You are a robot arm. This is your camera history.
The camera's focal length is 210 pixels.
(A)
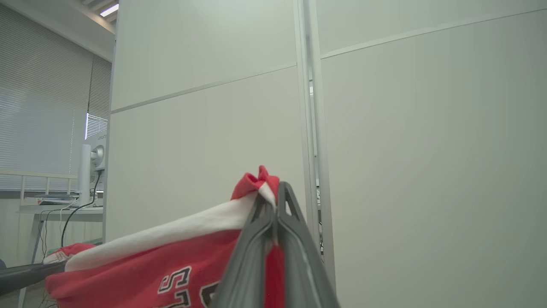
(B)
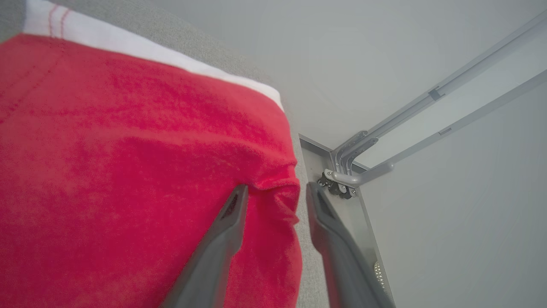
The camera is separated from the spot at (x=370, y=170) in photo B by 82.9 centimeters.
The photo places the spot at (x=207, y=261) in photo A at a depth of 11.1 centimeters.
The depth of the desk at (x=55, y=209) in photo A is 124.5 centimeters.
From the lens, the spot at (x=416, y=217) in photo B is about 65.7 centimeters away.
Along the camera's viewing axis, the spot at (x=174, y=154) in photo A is 83.7 centimeters out.
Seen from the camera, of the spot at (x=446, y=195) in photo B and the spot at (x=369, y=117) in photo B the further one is the spot at (x=369, y=117) in photo B.
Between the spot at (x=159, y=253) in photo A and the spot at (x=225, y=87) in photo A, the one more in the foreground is the spot at (x=159, y=253) in photo A.
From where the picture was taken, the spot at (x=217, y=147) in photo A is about 76.3 centimeters away.
